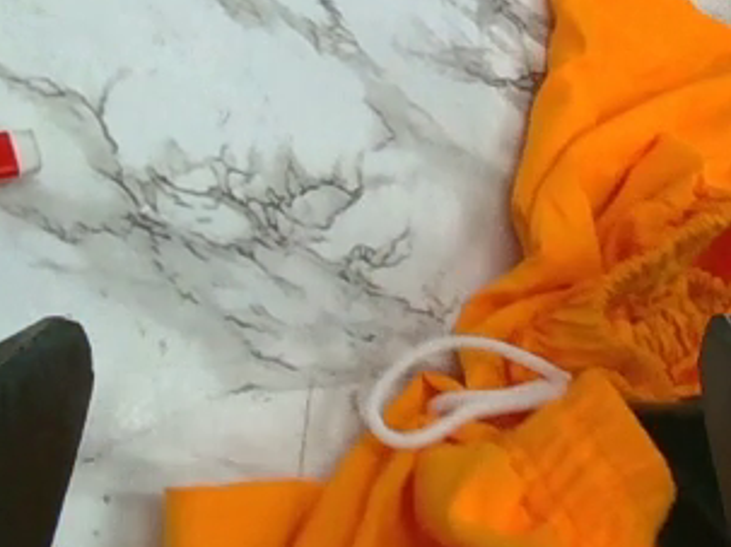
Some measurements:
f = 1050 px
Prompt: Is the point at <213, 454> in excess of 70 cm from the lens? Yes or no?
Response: no

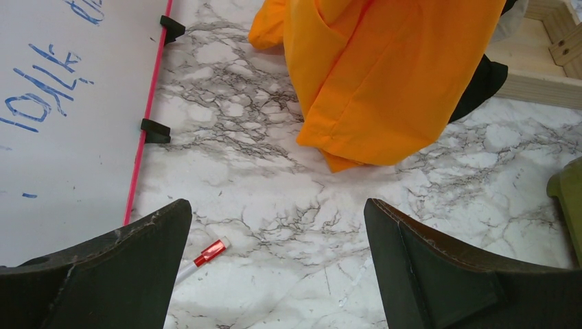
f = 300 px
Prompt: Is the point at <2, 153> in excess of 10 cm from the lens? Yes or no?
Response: yes

